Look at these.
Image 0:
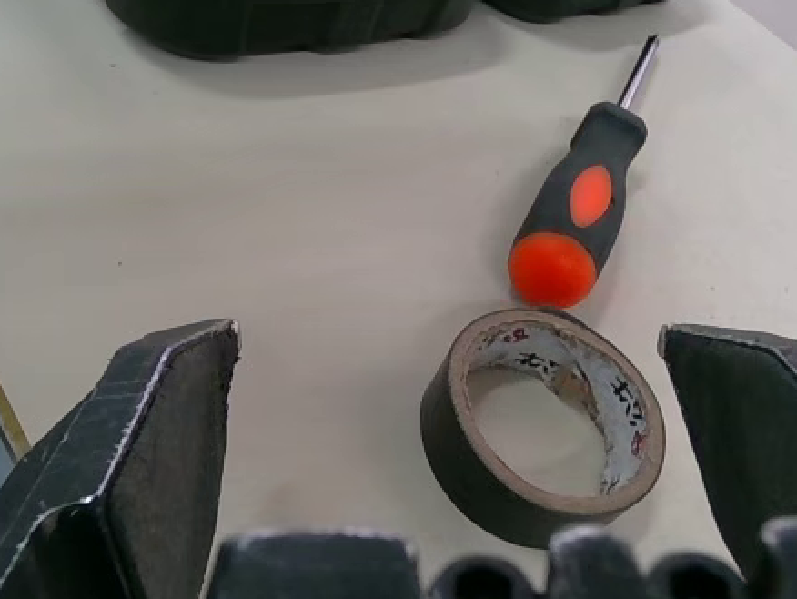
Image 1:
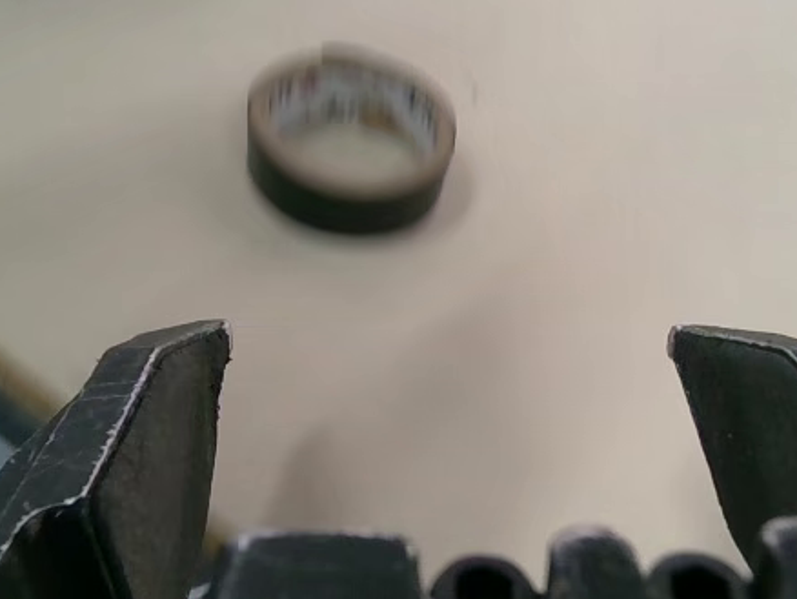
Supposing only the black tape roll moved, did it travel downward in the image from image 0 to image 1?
No.

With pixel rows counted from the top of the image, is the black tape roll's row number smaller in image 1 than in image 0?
Yes.

